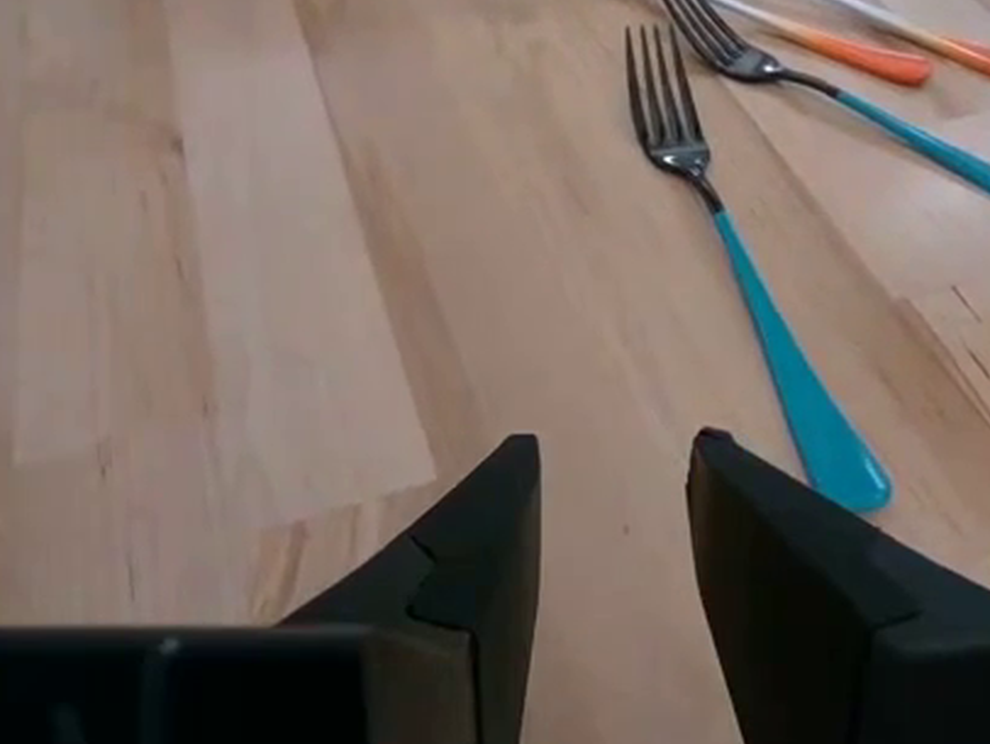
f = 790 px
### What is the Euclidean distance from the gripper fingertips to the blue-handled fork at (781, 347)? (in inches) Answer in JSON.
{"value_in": 5}

